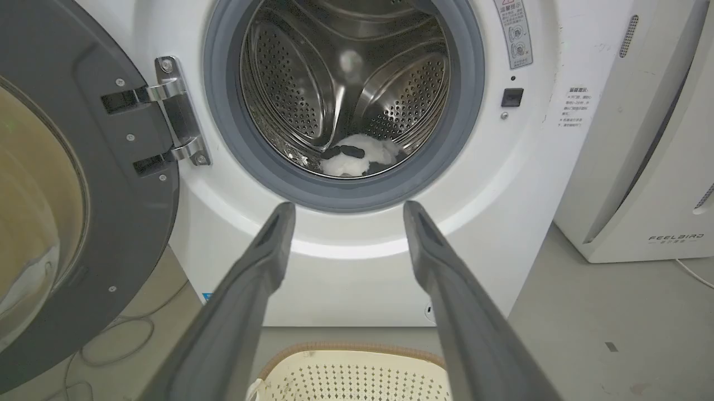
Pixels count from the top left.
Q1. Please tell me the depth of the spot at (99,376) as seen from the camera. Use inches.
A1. 21.1 in.

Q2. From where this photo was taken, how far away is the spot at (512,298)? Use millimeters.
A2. 507 mm.

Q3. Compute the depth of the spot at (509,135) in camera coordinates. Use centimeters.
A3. 35.5 cm.

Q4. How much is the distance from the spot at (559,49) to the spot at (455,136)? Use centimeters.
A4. 14.1 cm.

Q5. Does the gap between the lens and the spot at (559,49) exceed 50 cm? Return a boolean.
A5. False

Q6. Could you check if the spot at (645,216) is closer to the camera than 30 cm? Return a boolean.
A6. False

